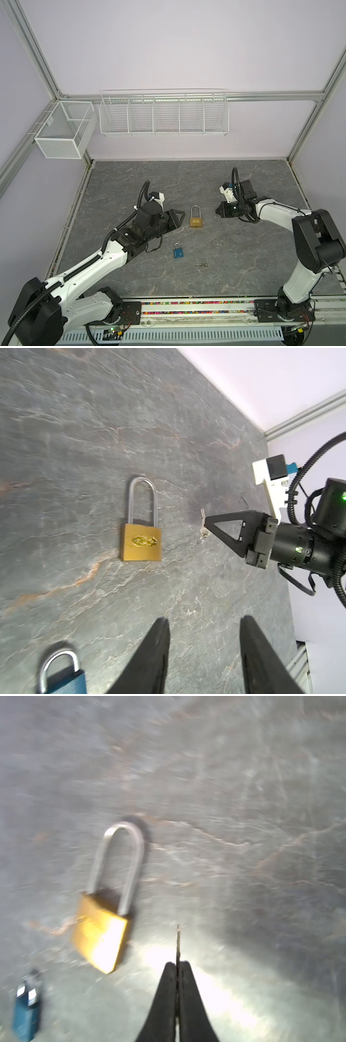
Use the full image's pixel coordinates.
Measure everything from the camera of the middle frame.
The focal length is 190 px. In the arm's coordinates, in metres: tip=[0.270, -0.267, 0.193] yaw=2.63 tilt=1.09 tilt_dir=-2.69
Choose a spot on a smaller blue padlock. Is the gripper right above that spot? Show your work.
Smaller blue padlock: at (65, 677)
Going straight down, the gripper lands at: (74, 611)
Offset right in the image ≈ 0.003 m
Offset up in the image ≈ -0.054 m
Image right, in the arm's axes = (cos(yaw), sin(yaw)) = (cos(2.63), sin(2.63)) = (-0.872, 0.490)
Image up, in the arm's axes = (-sin(yaw), cos(yaw)) = (-0.490, -0.872)
Move = offset right × image right + offset up × image up = 0.003 × (-0.872, 0.490) + (-0.054) × (-0.490, -0.872) = (0.024, 0.049) m
New position = tip + move = (0.270, -0.267) + (0.024, 0.049) = (0.294, -0.218) m
Length of the move = √(0.024² + 0.049²) = 0.055 m
Lined up (within 0.02 m)? 0.055 ≥ 0.02, so no
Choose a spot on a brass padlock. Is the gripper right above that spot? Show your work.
Brass padlock: at (141, 544)
Going straight down, the gripper lands at: (74, 611)
Offset right in the image ≈ 0.060 m
Offset up in the image ≈ 0.075 m
Image right, in the arm's axes = (cos(yaw), sin(yaw)) = (cos(2.63), sin(2.63)) = (-0.872, 0.490)
Image up, in the arm's axes = (-sin(yaw), cos(yaw)) = (-0.490, -0.872)
Move = offset right × image right + offset up × image up = 0.060 × (-0.872, 0.490) + 0.075 × (-0.490, -0.872) = (-0.089, -0.036) m
New position = tip + move = (0.270, -0.267) + (-0.089, -0.036) = (0.181, -0.303) m
Length of the move = √((-0.089)² + (-0.036)²) = 0.096 m
Lined up (within 0.02 m)? 0.096 ≥ 0.02, so no
